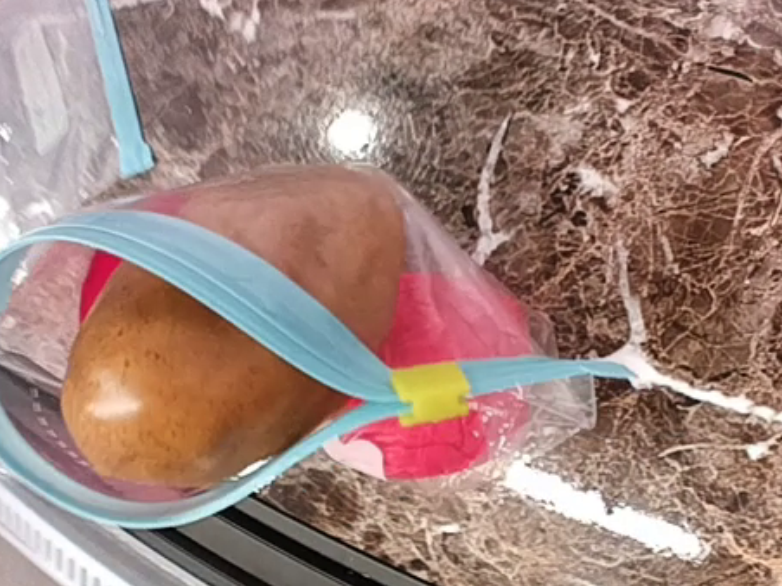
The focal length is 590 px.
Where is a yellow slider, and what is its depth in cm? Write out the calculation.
Location: (431, 389)
Opposite edges: (398, 397), (469, 389)
Apparent span = √((469 - 398)² + (397 - 389)²) = 71 px
Physical span ≈ 1.5 cm
Depth = focal length · physical span / apparent span = 590 · 1.5 / 71 = 12.5 cm
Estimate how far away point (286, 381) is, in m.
0.107
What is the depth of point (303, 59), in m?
0.215
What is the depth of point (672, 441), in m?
0.204
